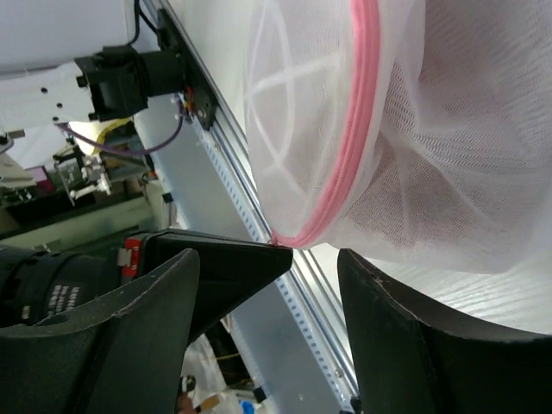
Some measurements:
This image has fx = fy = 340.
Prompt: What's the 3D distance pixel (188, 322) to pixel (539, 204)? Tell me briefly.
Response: About 17.4 cm apart.

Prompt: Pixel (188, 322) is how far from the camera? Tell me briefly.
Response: Looks like 12.9 cm.

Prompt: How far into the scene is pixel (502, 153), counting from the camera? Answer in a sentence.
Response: Pixel (502, 153) sits about 17.0 cm away.

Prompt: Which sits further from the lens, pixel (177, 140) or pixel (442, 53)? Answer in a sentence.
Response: Pixel (177, 140) is deeper.

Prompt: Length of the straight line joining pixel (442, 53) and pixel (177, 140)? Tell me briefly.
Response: 59.3 cm

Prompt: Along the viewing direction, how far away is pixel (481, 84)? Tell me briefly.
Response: About 16.9 cm.

